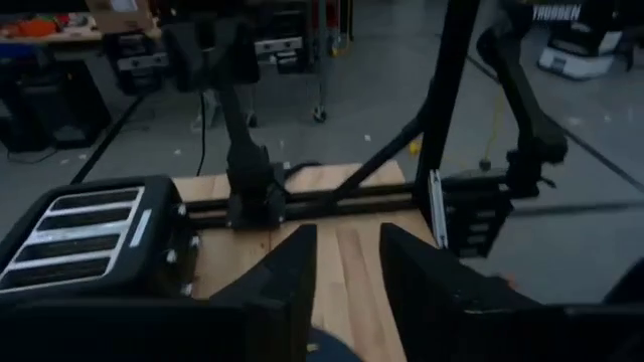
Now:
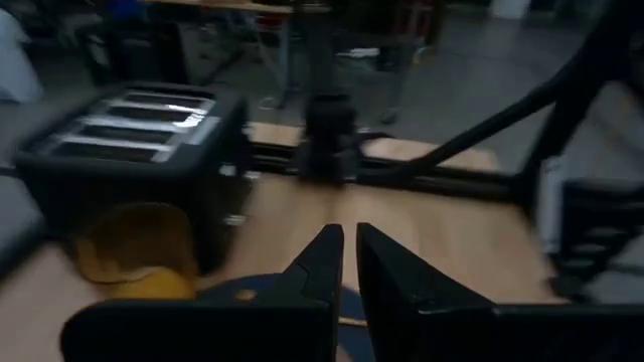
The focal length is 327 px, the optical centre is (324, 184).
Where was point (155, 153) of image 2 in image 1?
[103, 261]
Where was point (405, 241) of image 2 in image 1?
[334, 266]
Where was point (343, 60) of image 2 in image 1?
[264, 67]
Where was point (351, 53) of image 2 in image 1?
[271, 61]
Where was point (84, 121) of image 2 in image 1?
[22, 243]
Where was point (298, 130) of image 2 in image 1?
[226, 177]
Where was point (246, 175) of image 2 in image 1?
[191, 242]
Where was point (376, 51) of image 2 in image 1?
[294, 56]
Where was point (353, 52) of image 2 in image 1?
[273, 59]
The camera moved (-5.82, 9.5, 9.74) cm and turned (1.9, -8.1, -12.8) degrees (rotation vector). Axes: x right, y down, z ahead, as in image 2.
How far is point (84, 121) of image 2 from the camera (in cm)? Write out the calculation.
In image 1: (22, 243)
Lens distortion: small
Without the rotation = (22, 243) rotated by (-1.9, 8.1, 12.8) degrees = (91, 191)
Parallax in y = 191 - 121 = 70 px
Pixels from centre = 191 - 184 = 7 px
Depth = (focal length * move down - pixels from centre * move ahead) / parallax = (327 * 9.5 - 7 * 9.74) / 70 = (3106.5 - 68.18) / 70 = 3038.32 / 70 = 43.4 cm
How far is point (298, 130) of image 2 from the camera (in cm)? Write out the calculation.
In image 1: (226, 177)
Lens distortion: small
Without the rotation = (226, 177) rotated by (-1.9, 8.1, 12.8) degrees = (277, 172)
Parallax in y = 172 - 130 = 42 px
Pixels from centre = 172 - 184 = -12 px
Depth = (focal length * move down - pixels from centre * move ahead) / parallax = (327 * 9.5 - (-12) * 9.74) / 42 = (3106.5 - (-116.88)) / 42 = 3223.38 / 42 = 76.7 cm
